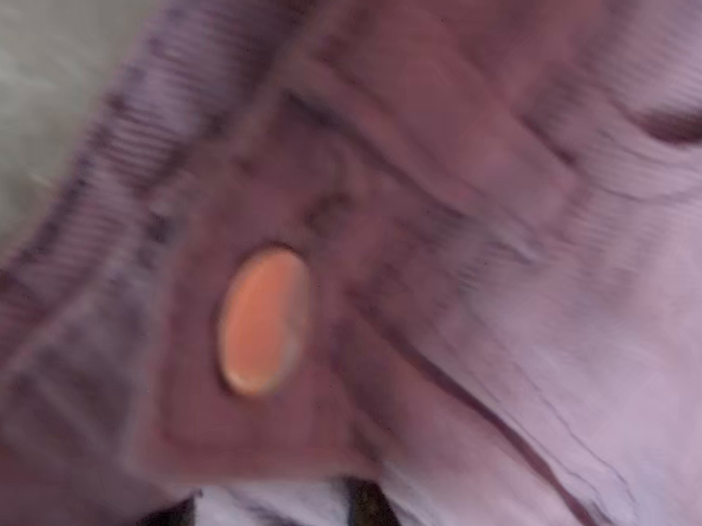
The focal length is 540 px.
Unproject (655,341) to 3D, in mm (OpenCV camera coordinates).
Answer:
(59, 14, 121)

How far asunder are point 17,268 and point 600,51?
0.095 meters

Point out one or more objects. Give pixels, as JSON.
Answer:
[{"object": "orange button", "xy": [264, 319]}]

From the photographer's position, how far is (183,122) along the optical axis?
0.237 ft

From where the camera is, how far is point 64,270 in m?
0.074

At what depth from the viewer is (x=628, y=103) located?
0.318ft

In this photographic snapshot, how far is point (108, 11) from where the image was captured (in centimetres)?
6.2

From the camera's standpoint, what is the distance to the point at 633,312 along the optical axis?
0.378 feet

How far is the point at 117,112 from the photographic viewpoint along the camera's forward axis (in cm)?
6.8

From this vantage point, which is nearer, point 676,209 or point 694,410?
point 676,209

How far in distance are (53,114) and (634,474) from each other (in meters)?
0.140

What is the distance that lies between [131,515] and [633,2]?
113 mm

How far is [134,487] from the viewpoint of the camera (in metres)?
0.088

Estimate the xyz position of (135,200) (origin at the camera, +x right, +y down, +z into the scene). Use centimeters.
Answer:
(-3.1, -0.8, 7.4)

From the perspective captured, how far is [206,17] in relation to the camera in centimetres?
6.8

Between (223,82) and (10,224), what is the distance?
35 mm

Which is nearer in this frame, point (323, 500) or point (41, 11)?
point (41, 11)

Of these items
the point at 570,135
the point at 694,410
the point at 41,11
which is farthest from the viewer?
the point at 694,410
